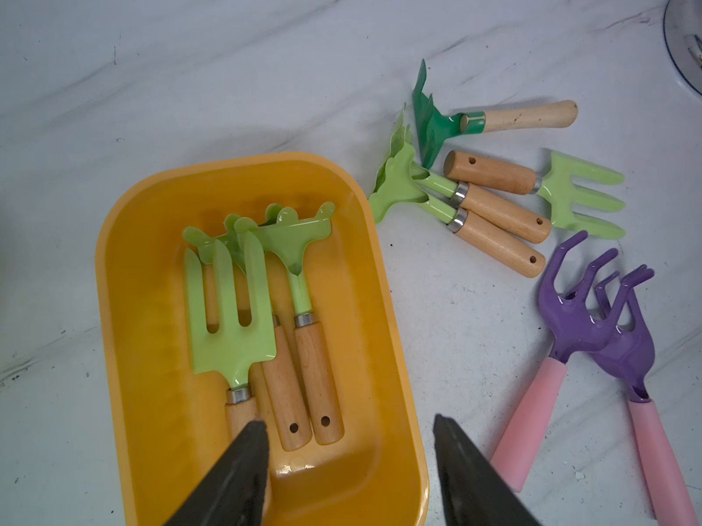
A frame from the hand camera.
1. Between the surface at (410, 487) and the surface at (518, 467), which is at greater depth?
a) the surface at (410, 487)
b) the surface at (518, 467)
b
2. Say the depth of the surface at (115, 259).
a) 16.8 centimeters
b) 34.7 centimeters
a
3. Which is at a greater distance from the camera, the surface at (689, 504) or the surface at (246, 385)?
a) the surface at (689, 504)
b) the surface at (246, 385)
a
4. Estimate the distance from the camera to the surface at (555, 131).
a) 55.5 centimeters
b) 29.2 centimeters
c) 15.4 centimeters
b
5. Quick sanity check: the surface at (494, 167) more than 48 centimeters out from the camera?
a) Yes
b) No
b
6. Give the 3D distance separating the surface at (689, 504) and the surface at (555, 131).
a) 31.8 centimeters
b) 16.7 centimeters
a
